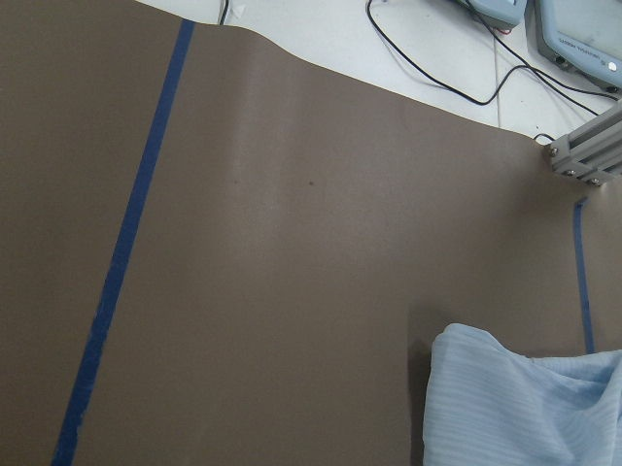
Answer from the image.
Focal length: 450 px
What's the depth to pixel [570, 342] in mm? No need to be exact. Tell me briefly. Somewhere near 399mm.
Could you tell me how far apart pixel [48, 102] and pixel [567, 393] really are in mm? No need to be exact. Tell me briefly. About 454mm, straight-line.
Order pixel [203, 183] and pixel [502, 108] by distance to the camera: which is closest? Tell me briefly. Pixel [203, 183], it seems.
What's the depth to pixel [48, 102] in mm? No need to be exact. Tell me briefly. 305mm.
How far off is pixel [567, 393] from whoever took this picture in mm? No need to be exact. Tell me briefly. Roughly 373mm from the viewpoint.
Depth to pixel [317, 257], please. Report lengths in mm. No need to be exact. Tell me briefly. About 338mm from the camera.
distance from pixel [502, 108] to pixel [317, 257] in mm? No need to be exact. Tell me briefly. Best guess: 437mm.
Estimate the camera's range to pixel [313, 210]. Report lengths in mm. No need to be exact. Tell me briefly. Estimated at 350mm.
